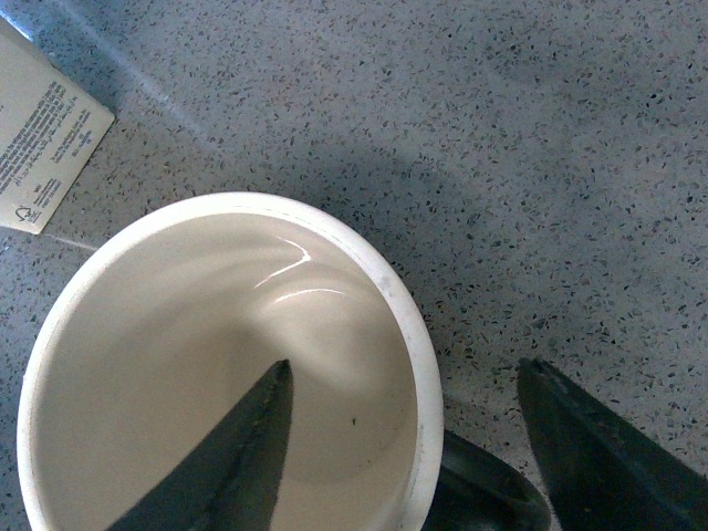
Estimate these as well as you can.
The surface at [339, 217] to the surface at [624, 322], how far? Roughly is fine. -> The estimated distance from the surface at [624, 322] to the surface at [339, 217] is 5 inches.
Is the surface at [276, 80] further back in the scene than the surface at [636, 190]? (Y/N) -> Y.
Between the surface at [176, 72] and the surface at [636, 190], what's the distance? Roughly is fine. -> Measured point to point, the surface at [176, 72] and the surface at [636, 190] are 9 inches apart.
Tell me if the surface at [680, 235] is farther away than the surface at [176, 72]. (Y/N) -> N.
